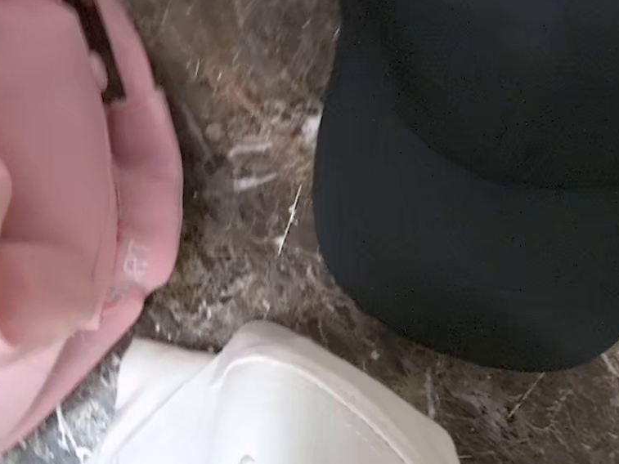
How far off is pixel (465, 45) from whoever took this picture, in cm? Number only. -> 21.4
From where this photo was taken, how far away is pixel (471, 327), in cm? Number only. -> 24.6
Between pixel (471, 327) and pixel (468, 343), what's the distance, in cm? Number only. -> 0.7
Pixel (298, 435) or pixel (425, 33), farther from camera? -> pixel (425, 33)
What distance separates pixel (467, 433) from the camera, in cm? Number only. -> 25.6
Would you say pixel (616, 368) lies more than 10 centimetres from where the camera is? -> yes
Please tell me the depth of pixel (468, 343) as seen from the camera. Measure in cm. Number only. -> 24.4
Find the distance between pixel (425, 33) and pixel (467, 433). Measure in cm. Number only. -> 16.7
